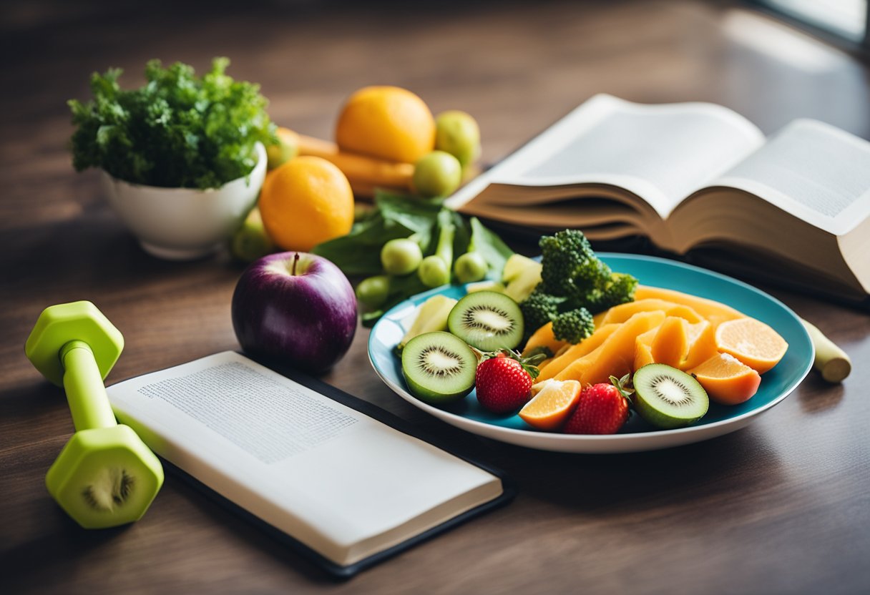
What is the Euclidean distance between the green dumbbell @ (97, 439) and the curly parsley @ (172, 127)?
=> Roughly 350mm.
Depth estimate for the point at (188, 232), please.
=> Roughly 1117mm.
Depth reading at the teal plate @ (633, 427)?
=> Roughly 860mm.
